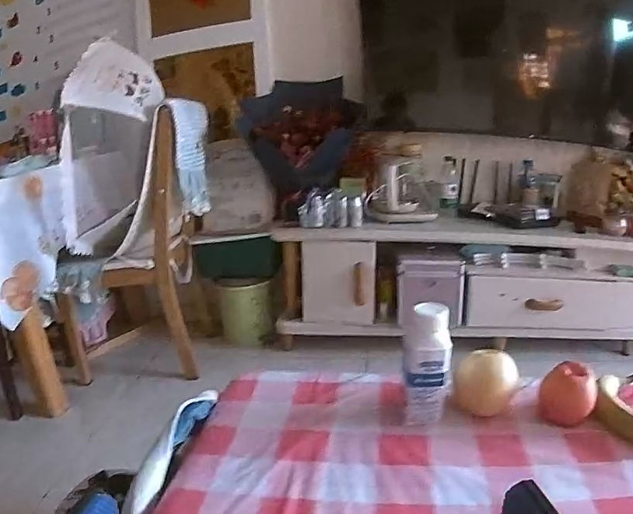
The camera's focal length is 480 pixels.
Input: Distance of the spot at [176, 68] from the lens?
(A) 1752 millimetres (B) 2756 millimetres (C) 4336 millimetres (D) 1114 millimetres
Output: (A)
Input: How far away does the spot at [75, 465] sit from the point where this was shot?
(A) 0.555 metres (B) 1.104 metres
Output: (B)
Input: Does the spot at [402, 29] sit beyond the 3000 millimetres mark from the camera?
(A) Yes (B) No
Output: (B)
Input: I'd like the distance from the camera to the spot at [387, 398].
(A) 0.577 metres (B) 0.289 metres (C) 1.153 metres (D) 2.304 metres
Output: (A)
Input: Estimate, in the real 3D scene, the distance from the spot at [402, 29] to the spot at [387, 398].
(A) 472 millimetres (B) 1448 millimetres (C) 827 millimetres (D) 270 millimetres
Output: (B)
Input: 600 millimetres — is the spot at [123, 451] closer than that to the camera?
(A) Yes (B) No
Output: (B)
